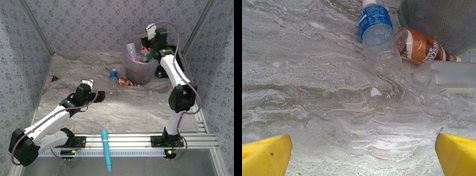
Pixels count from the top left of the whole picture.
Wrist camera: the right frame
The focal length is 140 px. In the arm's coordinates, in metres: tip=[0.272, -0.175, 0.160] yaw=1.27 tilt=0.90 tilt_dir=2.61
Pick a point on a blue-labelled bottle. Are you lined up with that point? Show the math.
Blue-labelled bottle: pixel (376, 31)
Going straight down, the gripper lands at: (336, 147)
Offset right in the picture ~ 0.049 m
Offset up in the picture ~ 0.189 m
Picture right, in the arm's axes = (cos(yaw), sin(yaw)) = (cos(1.27), sin(1.27)) = (0.296, 0.955)
Picture up, in the arm's axes = (-sin(yaw), cos(yaw)) = (-0.955, 0.296)
Move = offset right * picture right + offset up * picture up = 0.049 * (0.296, 0.955) + 0.189 * (-0.955, 0.296) = (-0.166, 0.103) m
Goal = tip + move = (0.272, -0.175) + (-0.166, 0.103) = (0.106, -0.072) m
Length of the move = sqrt((-0.166)**2 + 0.103**2) = 0.195 m
Lined up (within 0.02 m)? 0.195 >= 0.02, so no
